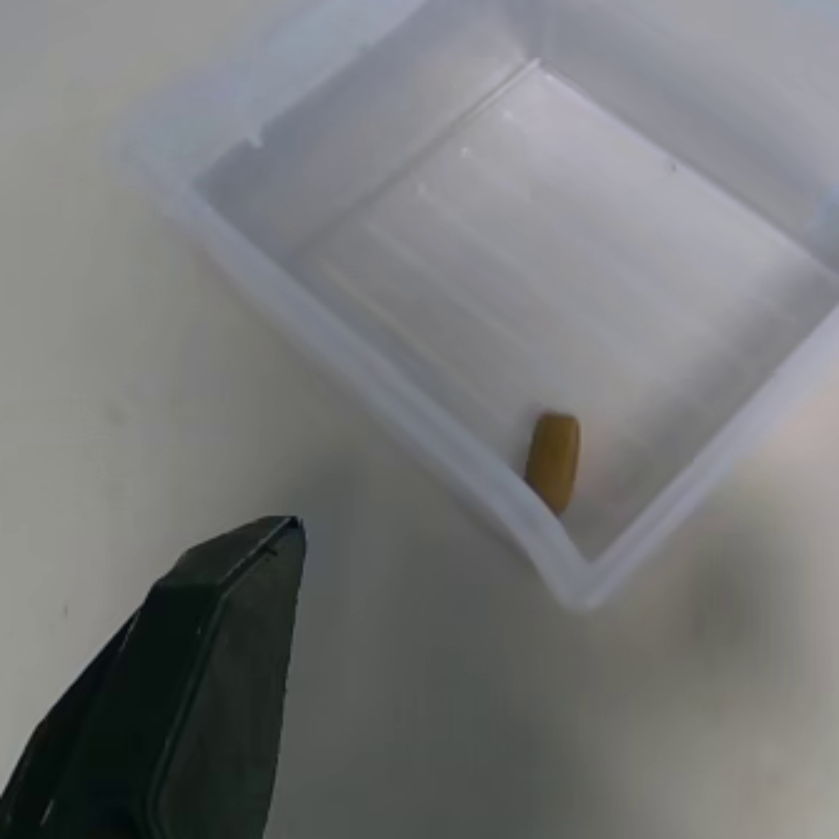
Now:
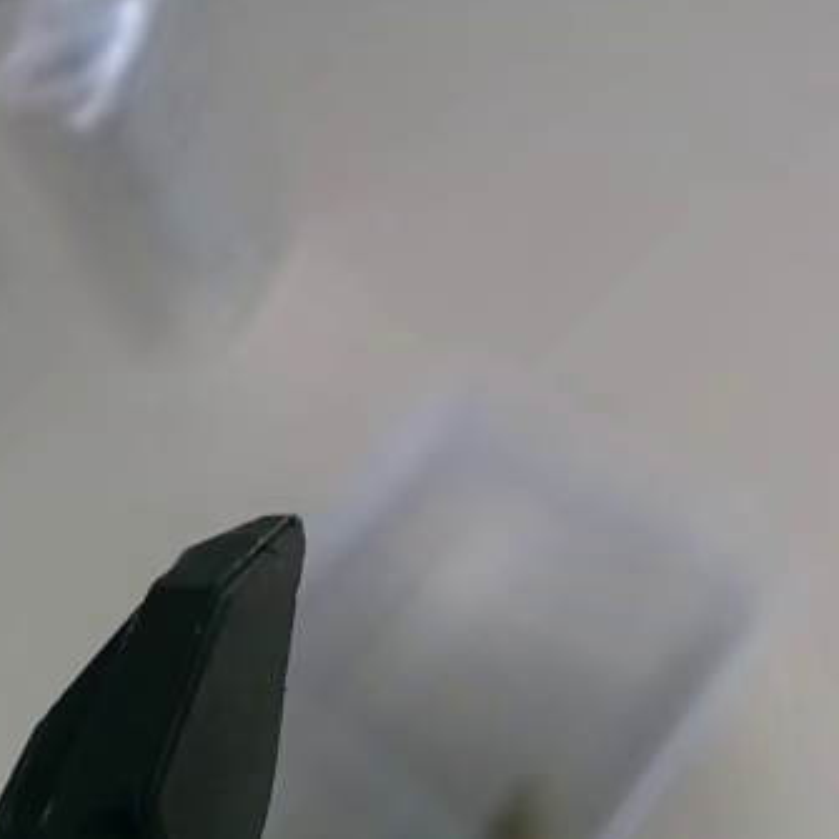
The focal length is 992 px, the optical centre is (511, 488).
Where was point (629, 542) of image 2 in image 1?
[739, 135]
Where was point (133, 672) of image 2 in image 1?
on the gripper
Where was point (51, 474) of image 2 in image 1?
out of view
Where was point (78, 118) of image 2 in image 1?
out of view
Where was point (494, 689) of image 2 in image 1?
[546, 295]
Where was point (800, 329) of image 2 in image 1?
out of view
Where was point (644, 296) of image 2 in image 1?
out of view
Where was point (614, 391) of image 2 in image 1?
out of view
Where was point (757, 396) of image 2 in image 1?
out of view
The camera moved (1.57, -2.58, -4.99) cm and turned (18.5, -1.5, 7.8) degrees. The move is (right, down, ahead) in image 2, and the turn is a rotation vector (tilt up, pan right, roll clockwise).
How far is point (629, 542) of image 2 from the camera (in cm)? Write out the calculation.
Same point in image 1: (739, 135)
Lens distortion: small
With the camera's turn undone = (739, 135) rotated by (-18.5, 1.5, -7.8) degrees = (725, 440)
Shift in y = 440 − 542 = -102 px
Pixels from centre = 440 − 488 = -48 px
Depth = (focal length × move down − pixels from centre × move ahead) / shift = (992 × (-2.58) − (-48) × (-4.99)) / (-102) = (-2559.36 − 239.52) / (-102) = -2798.88 / (-102) = 27.4 cm
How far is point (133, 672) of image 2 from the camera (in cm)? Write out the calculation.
Same point in image 1: it moves with the camera, so can't triangulate
Depth by eye ≈ 8.8 cm
